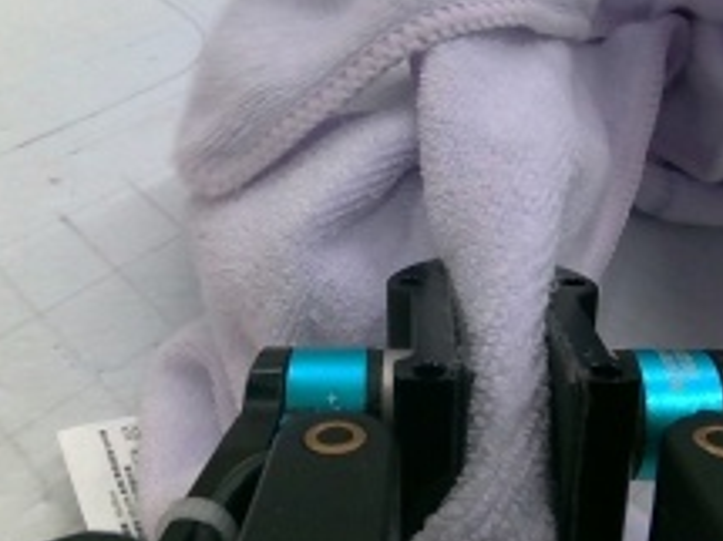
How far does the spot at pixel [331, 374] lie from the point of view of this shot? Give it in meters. 0.085 m.
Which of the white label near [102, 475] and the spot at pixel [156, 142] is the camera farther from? The spot at pixel [156, 142].
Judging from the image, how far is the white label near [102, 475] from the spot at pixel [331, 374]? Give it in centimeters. 7.7 cm.
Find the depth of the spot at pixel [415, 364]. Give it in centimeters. 8.0 cm.
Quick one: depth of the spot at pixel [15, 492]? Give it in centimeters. 13.8 cm.
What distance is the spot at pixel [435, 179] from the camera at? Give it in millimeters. 106 mm.
